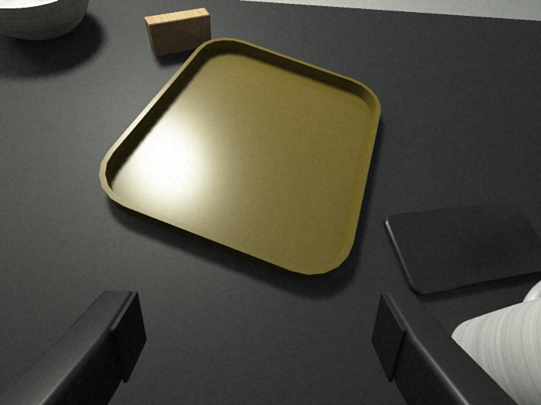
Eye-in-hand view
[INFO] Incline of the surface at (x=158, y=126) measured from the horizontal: 0 deg
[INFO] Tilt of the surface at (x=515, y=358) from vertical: 3 deg
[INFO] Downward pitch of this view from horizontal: 59 deg
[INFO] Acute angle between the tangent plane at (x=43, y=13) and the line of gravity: 11 deg
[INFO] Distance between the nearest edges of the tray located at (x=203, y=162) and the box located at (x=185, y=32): 0.5 inches
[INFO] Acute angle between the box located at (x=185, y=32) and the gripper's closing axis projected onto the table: 31 deg
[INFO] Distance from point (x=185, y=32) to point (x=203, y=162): 6.8 inches
